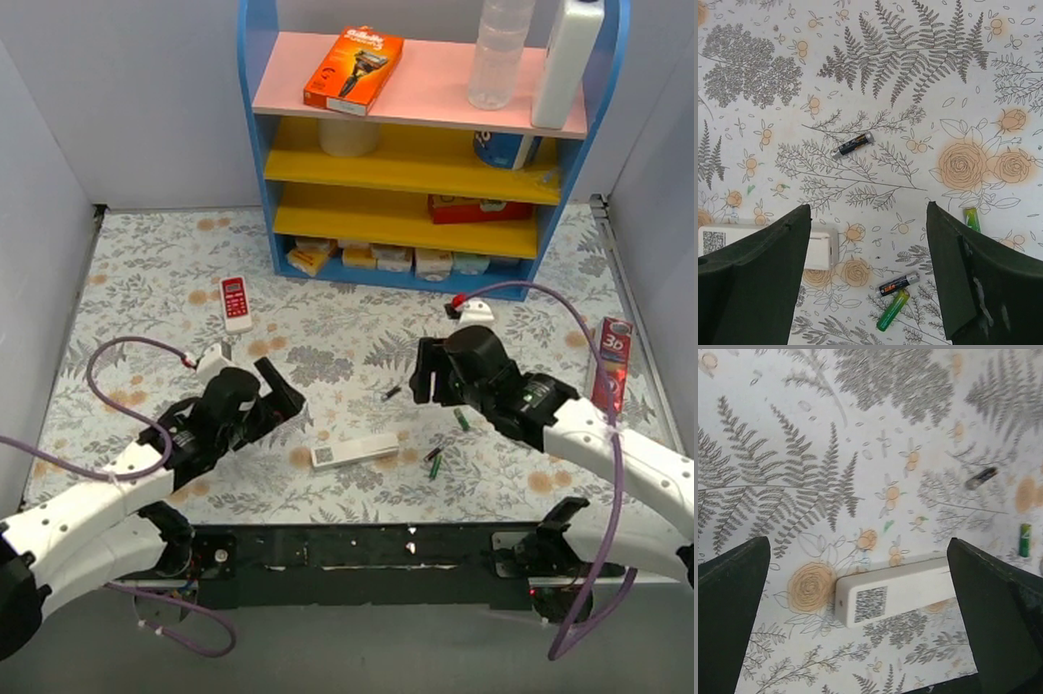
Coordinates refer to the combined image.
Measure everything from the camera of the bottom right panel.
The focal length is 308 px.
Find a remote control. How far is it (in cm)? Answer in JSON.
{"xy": [895, 591], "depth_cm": 24.8}
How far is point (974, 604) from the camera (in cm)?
11.8
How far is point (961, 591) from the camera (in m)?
0.13
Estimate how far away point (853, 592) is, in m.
0.22
